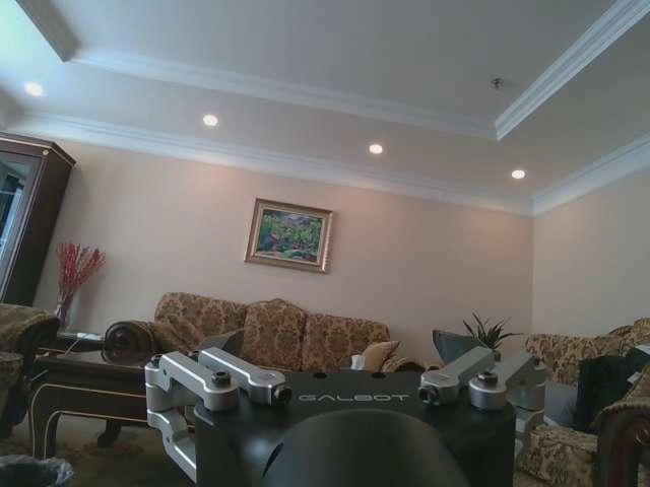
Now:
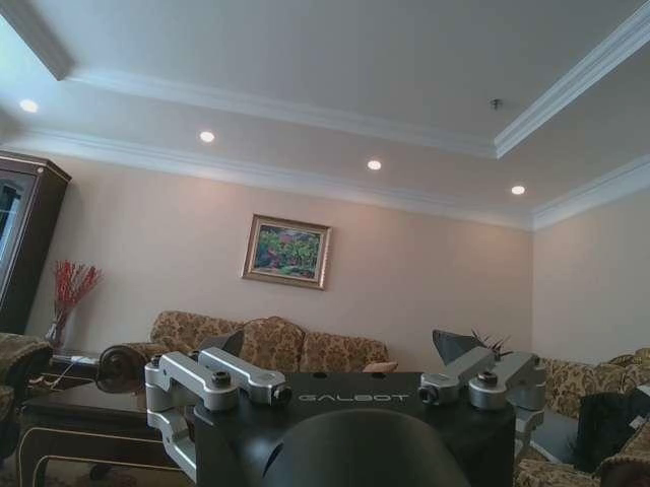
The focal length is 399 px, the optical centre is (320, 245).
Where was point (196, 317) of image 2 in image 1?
[199, 298]
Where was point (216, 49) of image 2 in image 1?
[220, 28]
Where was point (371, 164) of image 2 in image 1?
[372, 148]
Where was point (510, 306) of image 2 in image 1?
[510, 290]
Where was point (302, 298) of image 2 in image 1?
[304, 281]
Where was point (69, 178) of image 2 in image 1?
[73, 162]
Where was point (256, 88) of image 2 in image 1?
[259, 69]
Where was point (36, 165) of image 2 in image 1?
[41, 148]
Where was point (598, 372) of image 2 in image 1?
[597, 343]
